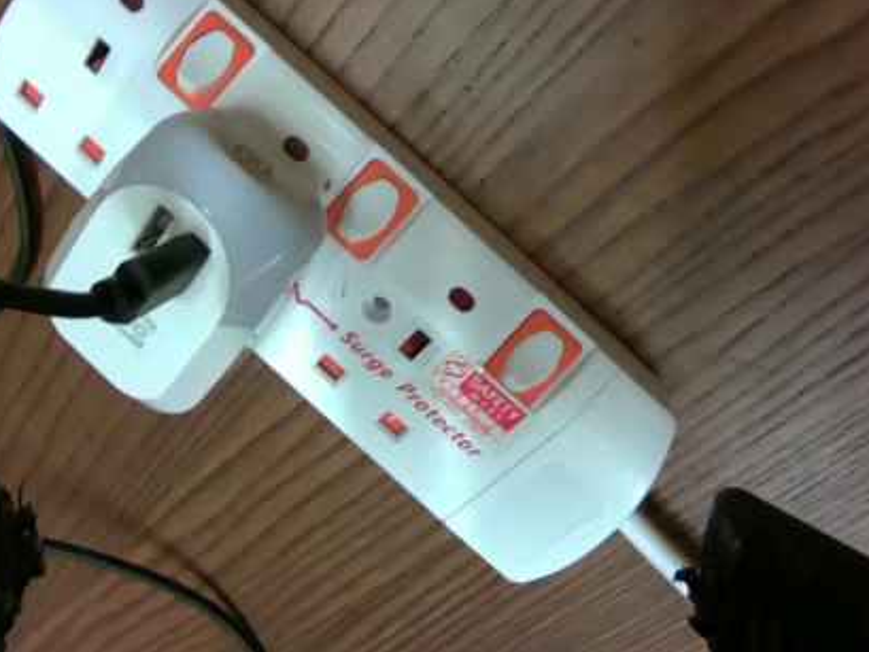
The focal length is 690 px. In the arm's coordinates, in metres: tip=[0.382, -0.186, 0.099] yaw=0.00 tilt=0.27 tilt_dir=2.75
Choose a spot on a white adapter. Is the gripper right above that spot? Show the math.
White adapter: pixel (171, 351)
Where the gripper would land: (456, 309)
Error right in the picture ≈ -0.058 m
Error up in the picture ≈ -0.003 m
Picture right, in the arm's axes = (cos(yaw), sin(yaw)) = (cos(0.00), sin(0.00)) = (1.000, 0.000)
Picture up, in the arm's axes = (-sin(yaw), cos(yaw)) = (0.000, 1.000)
Move = error right × picture right + error up × picture up = -0.058 × (1.000, 0.000) + (-0.003) × (0.000, 1.000) = (-0.058, -0.003) m
Goal = tip + move = (0.382, -0.186) + (-0.058, -0.003) = (0.324, -0.189) m
Distance to move = √((-0.058)² + (-0.003)²) = 0.058 m
Lined up (within 0.02 m)? 0.058 ≥ 0.02, so no
